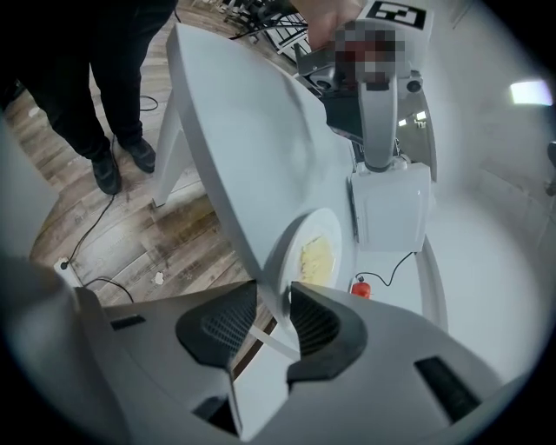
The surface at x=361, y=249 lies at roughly 18.2in from the camera.
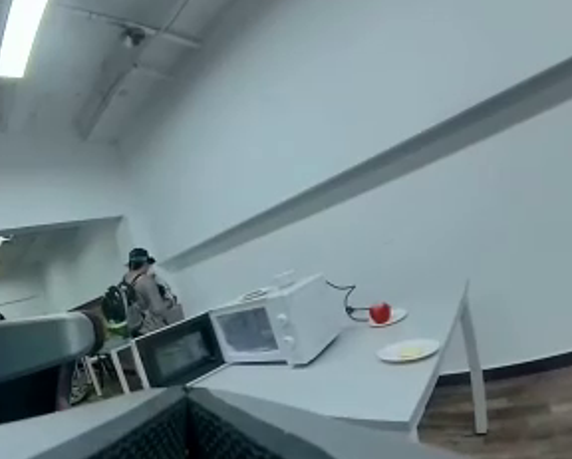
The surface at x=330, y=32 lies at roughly 70.3in from the camera.
